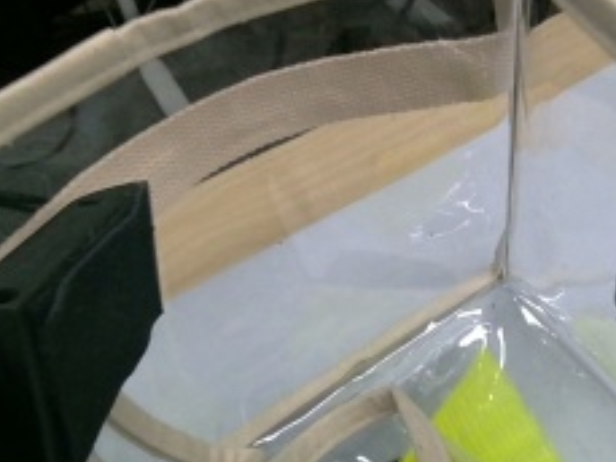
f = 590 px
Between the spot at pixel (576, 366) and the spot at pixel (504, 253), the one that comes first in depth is the spot at pixel (576, 366).
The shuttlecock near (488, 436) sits 26.2 cm from the camera.
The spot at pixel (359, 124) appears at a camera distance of 42.8 cm.
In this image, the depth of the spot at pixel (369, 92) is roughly 19.8 cm.
